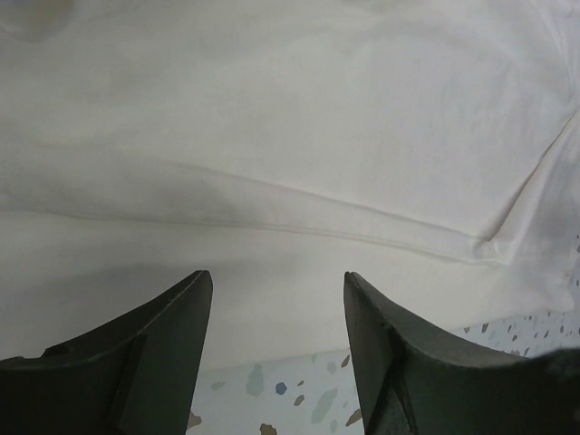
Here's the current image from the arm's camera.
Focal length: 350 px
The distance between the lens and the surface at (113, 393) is 6.7 centimetres.
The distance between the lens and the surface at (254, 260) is 19.8 centimetres.
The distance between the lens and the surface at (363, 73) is 22.3 centimetres.
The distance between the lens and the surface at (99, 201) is 14.9 centimetres.
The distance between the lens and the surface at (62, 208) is 14.2 centimetres.
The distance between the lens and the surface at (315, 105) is 20.6 centimetres.
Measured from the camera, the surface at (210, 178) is 17.6 centimetres away.
